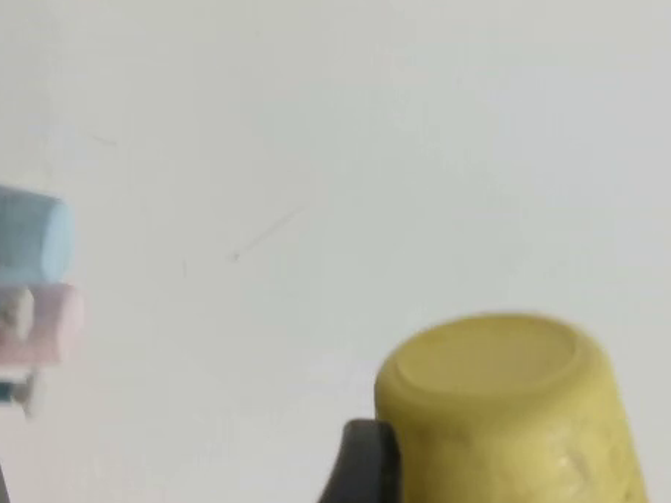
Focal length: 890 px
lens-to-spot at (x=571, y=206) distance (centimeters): 67
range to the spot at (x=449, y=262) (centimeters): 72
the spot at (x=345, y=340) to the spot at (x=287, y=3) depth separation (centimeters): 16
